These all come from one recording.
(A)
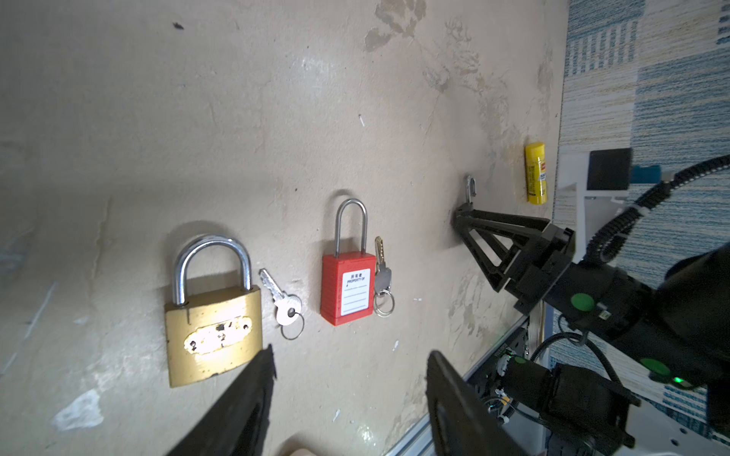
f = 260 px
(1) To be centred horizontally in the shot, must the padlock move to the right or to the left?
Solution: Right.
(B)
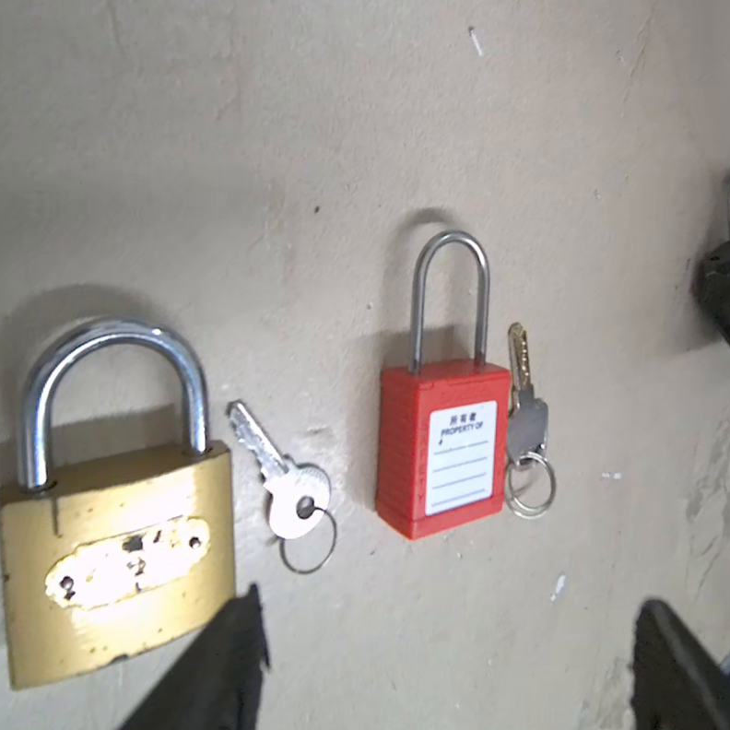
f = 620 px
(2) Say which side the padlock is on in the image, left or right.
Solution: Left.
